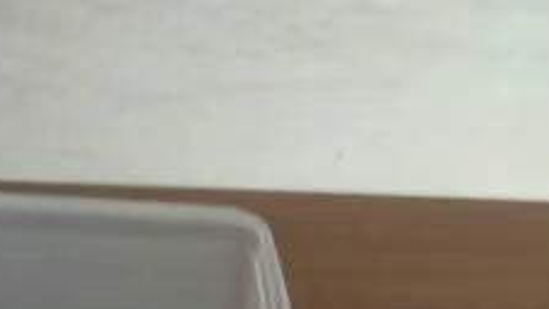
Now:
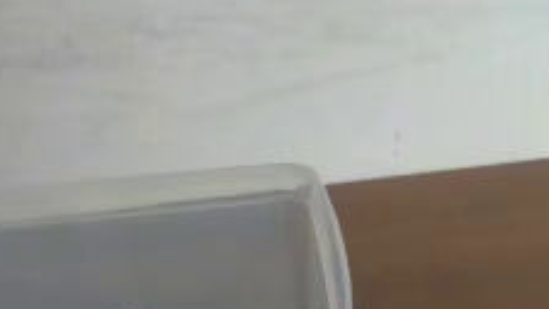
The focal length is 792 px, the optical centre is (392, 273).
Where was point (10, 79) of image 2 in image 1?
out of view
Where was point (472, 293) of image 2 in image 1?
out of view
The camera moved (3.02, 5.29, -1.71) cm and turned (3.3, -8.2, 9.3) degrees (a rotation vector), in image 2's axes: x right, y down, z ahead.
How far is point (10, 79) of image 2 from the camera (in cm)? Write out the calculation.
In image 1: out of view, so can't triangulate
Depth ≈ 54.9 cm
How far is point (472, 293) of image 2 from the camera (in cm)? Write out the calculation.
In image 1: out of view, so can't triangulate
Depth ≈ 47.5 cm
